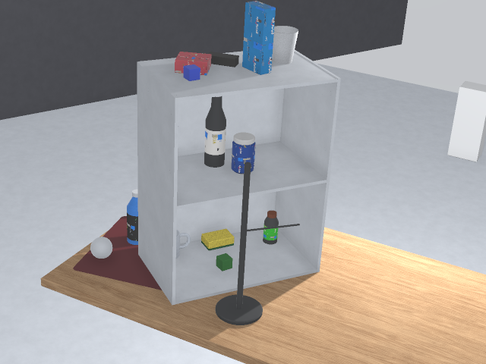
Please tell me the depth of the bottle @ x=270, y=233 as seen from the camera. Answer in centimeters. Depth: 262 centimetres.
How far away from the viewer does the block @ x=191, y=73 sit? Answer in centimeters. About 216 centimetres.
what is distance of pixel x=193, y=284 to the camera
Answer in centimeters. 241 centimetres.
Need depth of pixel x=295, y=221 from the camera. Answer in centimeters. About 259 centimetres.
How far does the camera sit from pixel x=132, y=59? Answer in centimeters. Approximately 616 centimetres.
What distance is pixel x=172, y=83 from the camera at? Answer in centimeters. That's 214 centimetres.
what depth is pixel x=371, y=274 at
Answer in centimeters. I'd say 253 centimetres.
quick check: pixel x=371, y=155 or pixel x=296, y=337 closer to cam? It's pixel x=296, y=337.
